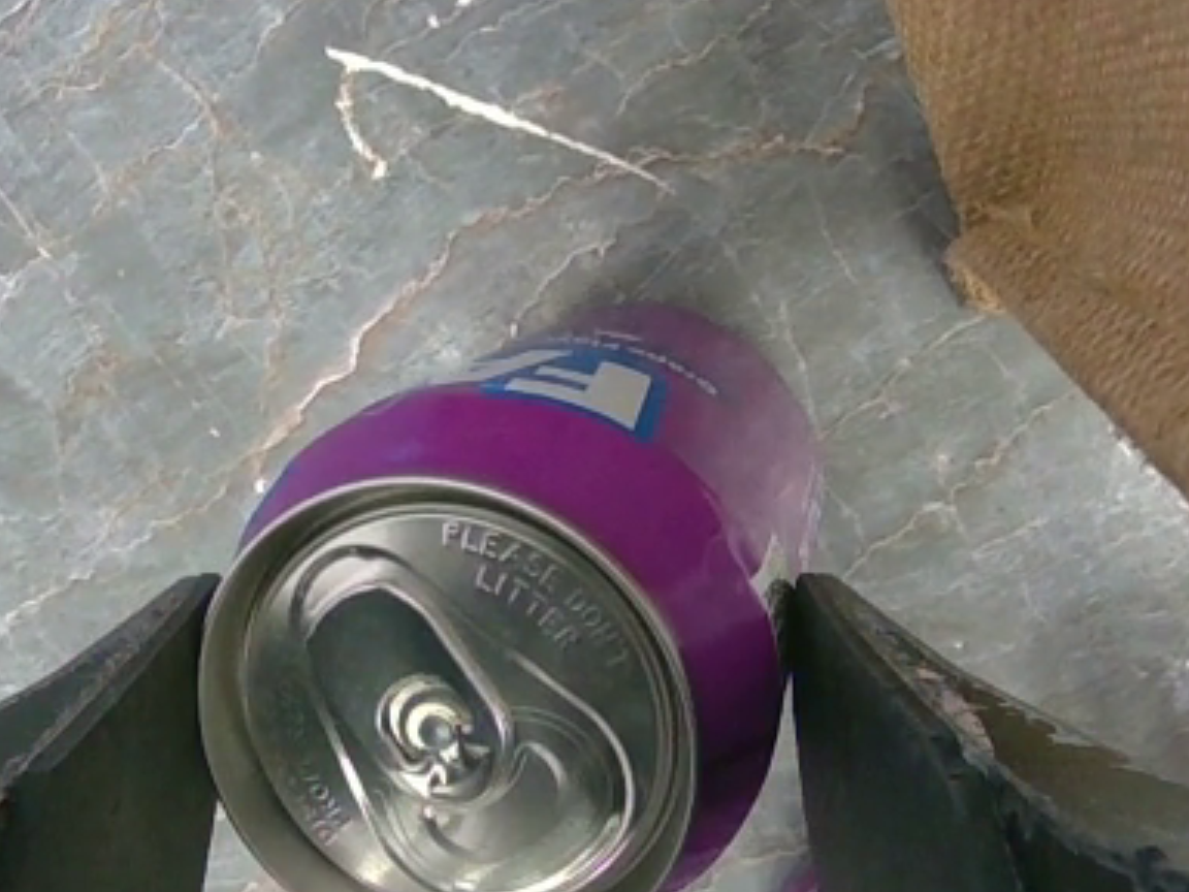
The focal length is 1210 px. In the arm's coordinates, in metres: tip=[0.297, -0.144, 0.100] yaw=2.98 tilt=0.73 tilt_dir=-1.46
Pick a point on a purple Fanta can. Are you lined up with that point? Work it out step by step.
Purple Fanta can: at (493, 679)
Spot straight below the gripper: (510, 602)
Gap right in the picture ≈ 0.006 m
Gap up in the picture ≈ 0.002 m
Picture right, in the arm's axes = (cos(yaw), sin(yaw)) = (cos(2.98), sin(2.98)) = (-0.987, 0.161)
Picture up, in the arm's axes = (-sin(yaw), cos(yaw)) = (-0.161, -0.987)
Move = gap right × picture right + gap up × picture up = 0.006 × (-0.987, 0.161) + 0.002 × (-0.161, -0.987) = (-0.006, -0.001) m
Goal = tip + move = (0.297, -0.144) + (-0.006, -0.001) = (0.291, -0.145) m
Distance to move = √((-0.006)² + (-0.001)²) = 0.006 m
Lined up (within 0.02 m)? 0.006 < 0.02, so yes
